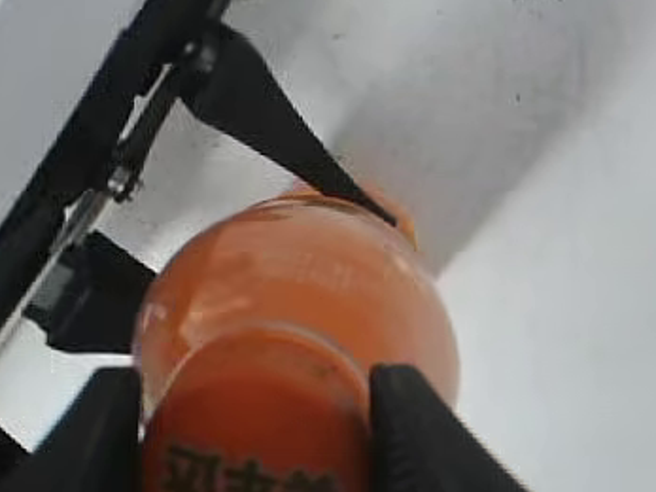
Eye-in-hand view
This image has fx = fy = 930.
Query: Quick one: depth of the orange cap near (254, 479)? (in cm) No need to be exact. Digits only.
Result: 11
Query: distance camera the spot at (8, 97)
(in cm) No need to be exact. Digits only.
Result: 16
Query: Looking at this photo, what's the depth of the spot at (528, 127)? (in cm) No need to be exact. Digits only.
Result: 35
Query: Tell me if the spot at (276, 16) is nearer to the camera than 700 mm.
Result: Yes.
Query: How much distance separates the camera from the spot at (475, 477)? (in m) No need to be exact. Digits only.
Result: 0.09
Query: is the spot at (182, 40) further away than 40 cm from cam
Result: No.
